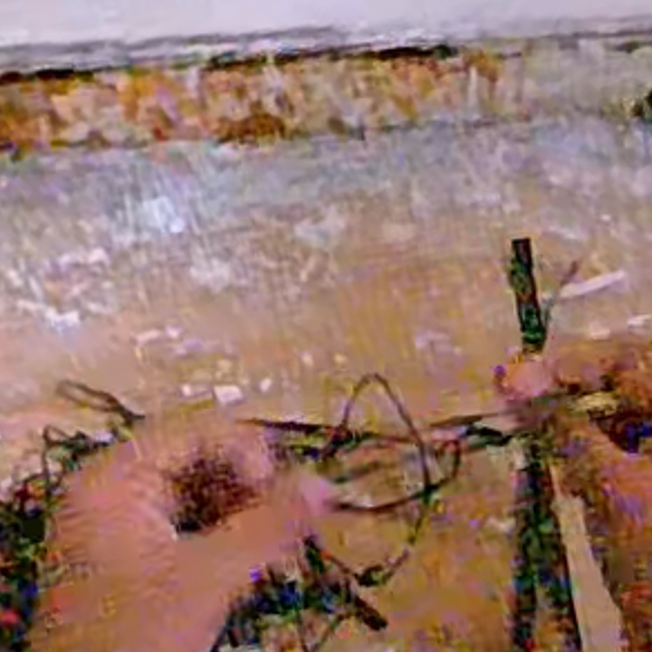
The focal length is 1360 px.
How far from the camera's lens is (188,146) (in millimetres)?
669

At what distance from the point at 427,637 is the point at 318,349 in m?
0.150

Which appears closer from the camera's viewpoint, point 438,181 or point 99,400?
point 99,400

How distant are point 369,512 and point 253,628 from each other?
0.068 m

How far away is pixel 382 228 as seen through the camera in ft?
2.106

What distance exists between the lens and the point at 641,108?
684 millimetres

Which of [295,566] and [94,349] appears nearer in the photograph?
[295,566]

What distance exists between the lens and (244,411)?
1.857 feet

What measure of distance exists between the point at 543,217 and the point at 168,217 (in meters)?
0.176

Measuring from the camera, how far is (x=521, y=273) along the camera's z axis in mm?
621

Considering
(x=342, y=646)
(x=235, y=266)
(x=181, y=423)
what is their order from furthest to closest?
(x=235, y=266)
(x=181, y=423)
(x=342, y=646)

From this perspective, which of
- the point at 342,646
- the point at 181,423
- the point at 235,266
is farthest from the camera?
the point at 235,266

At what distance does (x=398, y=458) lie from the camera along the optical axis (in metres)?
0.544

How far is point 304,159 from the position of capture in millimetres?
671

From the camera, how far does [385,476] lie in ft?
1.769

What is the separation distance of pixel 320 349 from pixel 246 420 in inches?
1.97

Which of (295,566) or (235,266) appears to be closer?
(295,566)

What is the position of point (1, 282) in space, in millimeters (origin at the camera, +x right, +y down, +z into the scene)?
(-144, -19, 613)

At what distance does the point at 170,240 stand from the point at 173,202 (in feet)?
0.078

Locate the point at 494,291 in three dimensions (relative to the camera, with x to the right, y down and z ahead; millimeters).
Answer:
(76, -15, 613)

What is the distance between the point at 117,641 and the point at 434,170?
0.955 ft

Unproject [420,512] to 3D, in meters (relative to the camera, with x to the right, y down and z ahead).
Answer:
(0.037, 0.073, 0.527)

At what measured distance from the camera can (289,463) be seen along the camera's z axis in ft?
1.794
